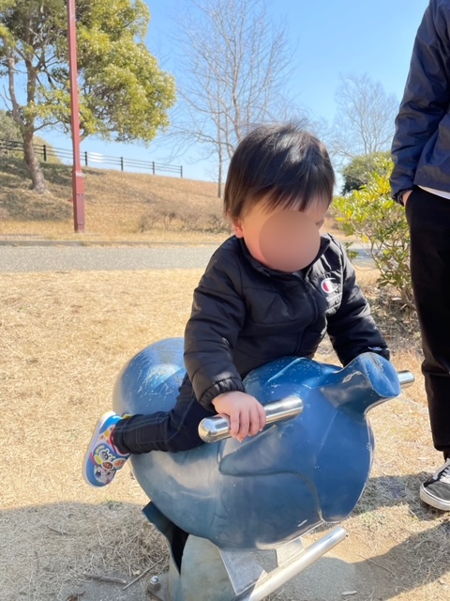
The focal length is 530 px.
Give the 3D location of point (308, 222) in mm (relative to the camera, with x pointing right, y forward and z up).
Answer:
(201, 1271, 188)

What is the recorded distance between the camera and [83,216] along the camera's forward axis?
1197 centimetres

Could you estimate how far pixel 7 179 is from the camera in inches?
762

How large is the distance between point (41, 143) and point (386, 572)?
30.8 m

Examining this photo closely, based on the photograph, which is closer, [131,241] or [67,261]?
[67,261]

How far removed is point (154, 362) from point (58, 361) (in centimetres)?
191

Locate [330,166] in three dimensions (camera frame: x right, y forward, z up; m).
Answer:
(0.26, 1.32, 0.33)

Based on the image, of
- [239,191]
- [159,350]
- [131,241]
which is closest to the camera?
[239,191]

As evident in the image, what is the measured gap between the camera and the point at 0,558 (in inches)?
74.1

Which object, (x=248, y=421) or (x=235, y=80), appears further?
(x=235, y=80)

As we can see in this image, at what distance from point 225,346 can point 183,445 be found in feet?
1.12

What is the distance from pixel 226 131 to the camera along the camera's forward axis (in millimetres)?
16828

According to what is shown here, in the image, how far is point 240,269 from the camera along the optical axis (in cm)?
132

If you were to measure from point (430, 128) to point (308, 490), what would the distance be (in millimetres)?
1528

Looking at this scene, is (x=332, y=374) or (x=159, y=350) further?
(x=159, y=350)

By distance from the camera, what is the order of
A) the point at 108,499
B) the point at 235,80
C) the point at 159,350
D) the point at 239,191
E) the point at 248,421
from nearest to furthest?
the point at 248,421 → the point at 239,191 → the point at 159,350 → the point at 108,499 → the point at 235,80

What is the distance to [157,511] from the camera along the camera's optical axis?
1609 millimetres

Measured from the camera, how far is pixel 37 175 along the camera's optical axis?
19.0 m

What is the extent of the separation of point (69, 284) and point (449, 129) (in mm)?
4080

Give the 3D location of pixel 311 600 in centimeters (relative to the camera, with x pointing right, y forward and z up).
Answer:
(29, 175, -99)

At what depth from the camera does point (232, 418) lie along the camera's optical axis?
1077 millimetres

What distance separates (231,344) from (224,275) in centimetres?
17

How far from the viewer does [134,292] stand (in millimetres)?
5207
